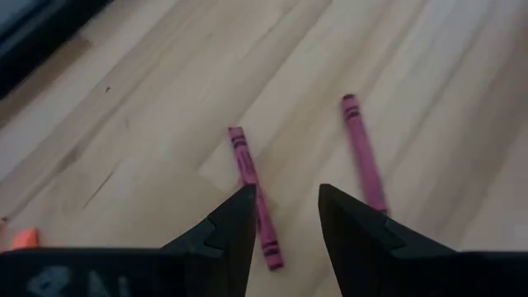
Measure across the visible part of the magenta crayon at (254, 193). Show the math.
Physical span ≈ 8.1 cm
Edge pixels: (235, 127), (277, 268)
Apparent span = sqrt((277 - 235)^2 + (268 - 127)^2) = 147 px
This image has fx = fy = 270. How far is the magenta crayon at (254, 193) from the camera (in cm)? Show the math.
Depth = focal length * physical span / apparent span = 270 * 8.1 / 147 = 14.9 cm
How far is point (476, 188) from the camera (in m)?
0.150
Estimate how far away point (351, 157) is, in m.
0.156
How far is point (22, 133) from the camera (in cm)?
16.1
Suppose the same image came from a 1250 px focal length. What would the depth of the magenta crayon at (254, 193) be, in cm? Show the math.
Depth = focal length * physical span / apparent span = 1250 * 8.1 / 147 = 68.9 cm
